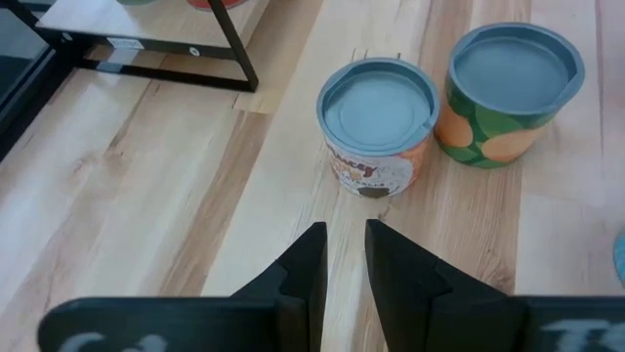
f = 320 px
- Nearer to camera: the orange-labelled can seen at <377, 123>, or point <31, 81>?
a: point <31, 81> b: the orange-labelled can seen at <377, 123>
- b
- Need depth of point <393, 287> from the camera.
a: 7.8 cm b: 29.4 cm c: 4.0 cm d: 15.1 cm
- a
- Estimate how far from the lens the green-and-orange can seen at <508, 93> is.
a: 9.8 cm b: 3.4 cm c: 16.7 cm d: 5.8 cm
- c
